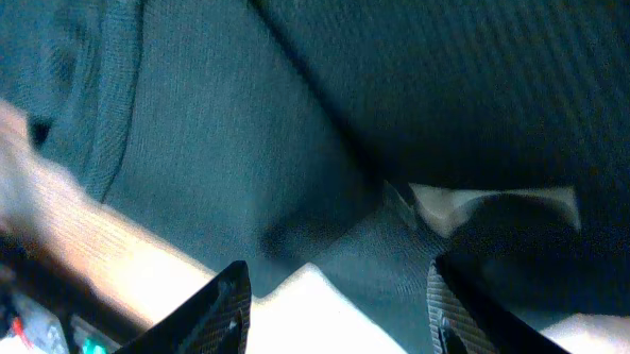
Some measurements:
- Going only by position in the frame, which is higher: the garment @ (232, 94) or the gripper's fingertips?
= the garment @ (232, 94)
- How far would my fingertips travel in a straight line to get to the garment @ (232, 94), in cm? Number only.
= 8.4
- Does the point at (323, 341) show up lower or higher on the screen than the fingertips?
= lower
